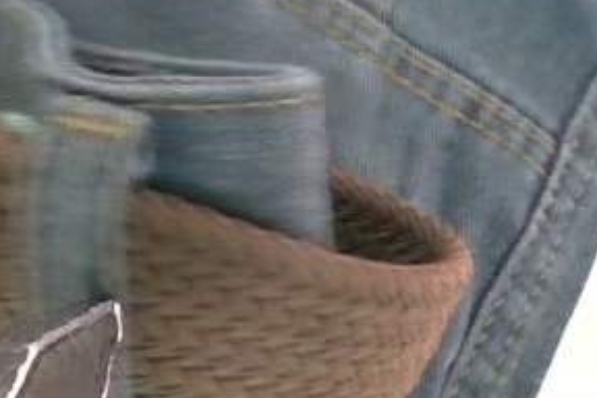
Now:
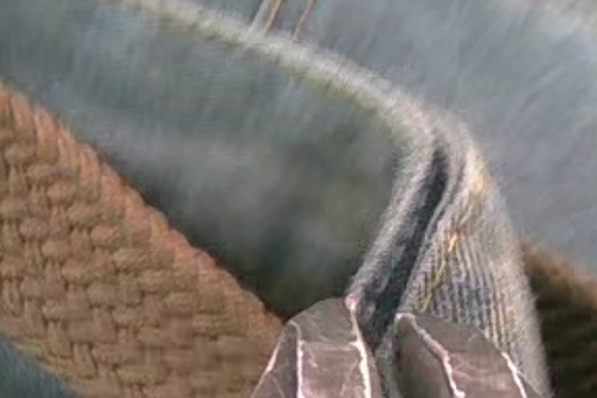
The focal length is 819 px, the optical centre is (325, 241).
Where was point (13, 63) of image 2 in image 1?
out of view
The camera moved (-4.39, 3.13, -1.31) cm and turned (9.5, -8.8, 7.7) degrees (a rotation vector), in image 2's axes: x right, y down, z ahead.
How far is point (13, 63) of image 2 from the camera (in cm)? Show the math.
Match in image 1: out of view, so can't triangulate
Estimated depth ~ 12.1 cm
